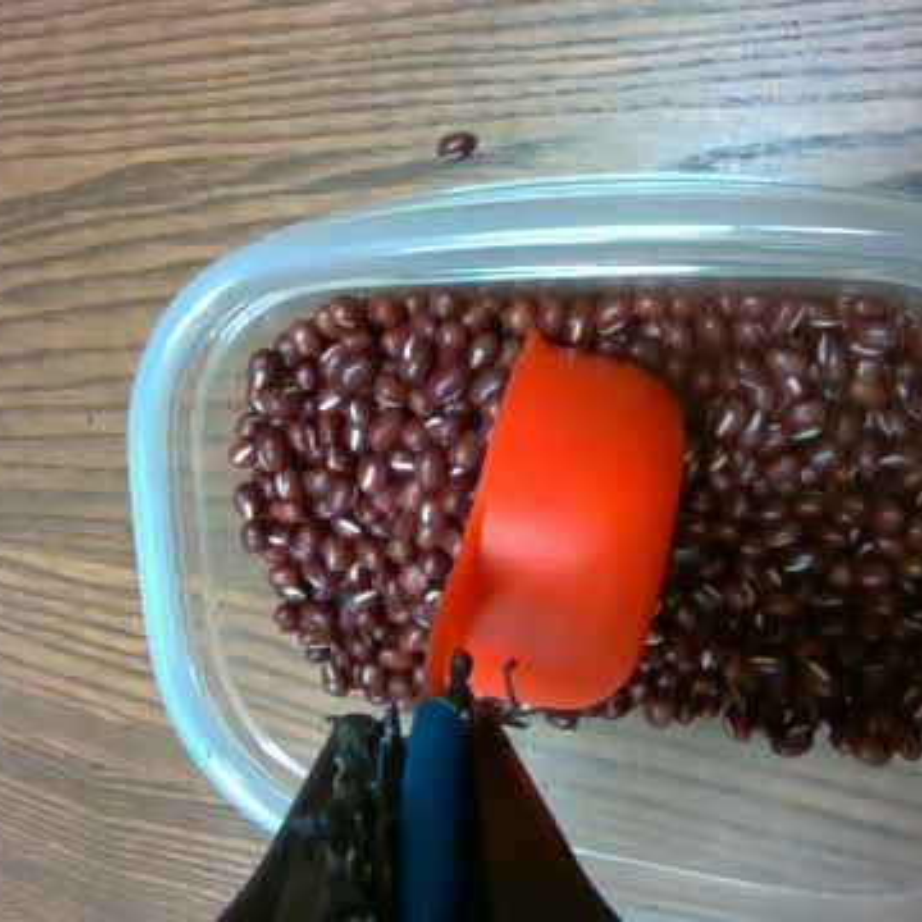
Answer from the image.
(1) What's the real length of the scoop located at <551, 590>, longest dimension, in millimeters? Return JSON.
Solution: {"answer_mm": 55}
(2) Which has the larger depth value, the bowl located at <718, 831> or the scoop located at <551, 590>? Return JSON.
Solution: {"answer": "bowl"}
